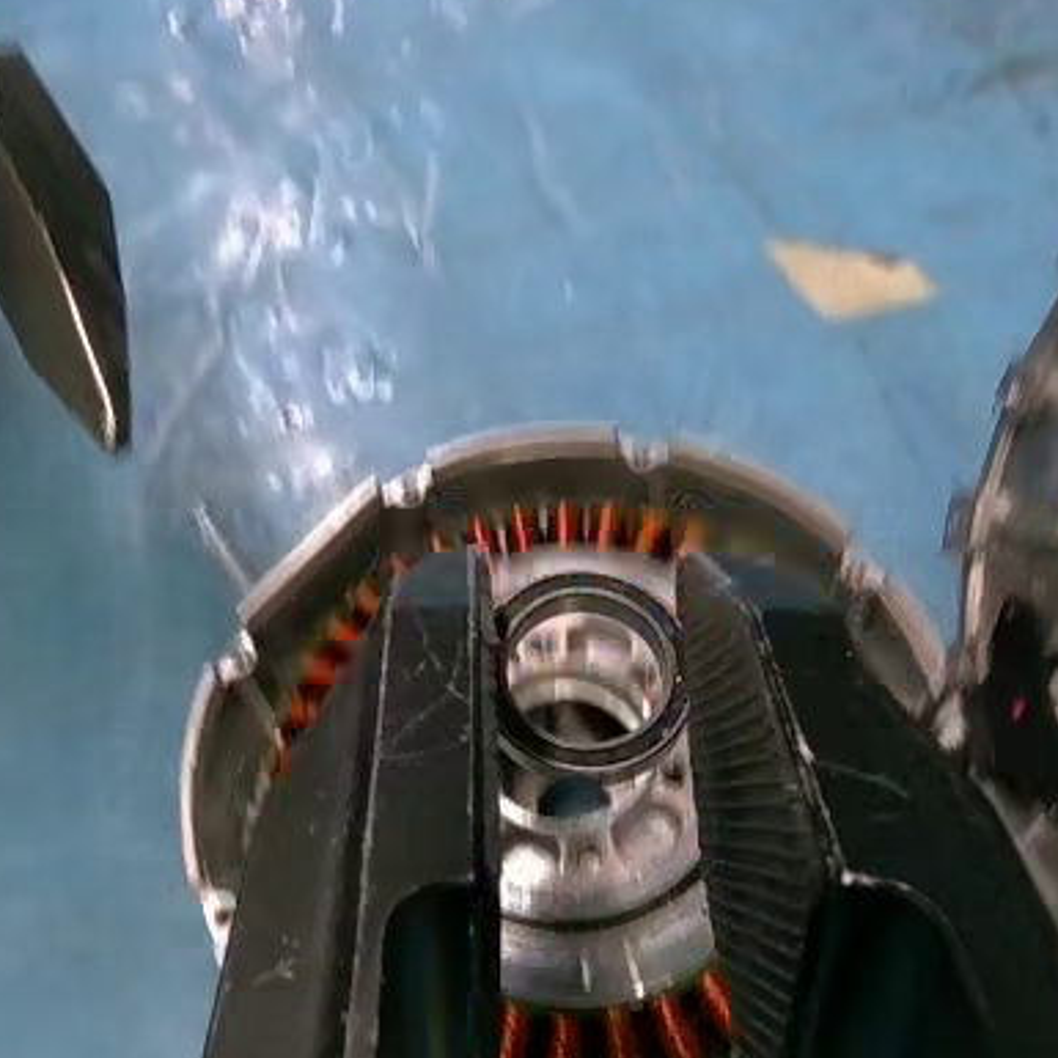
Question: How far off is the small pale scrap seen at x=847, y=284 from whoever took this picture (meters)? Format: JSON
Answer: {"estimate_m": 0.217}

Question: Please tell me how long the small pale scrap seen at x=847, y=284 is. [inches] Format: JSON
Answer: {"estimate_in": 1.1}

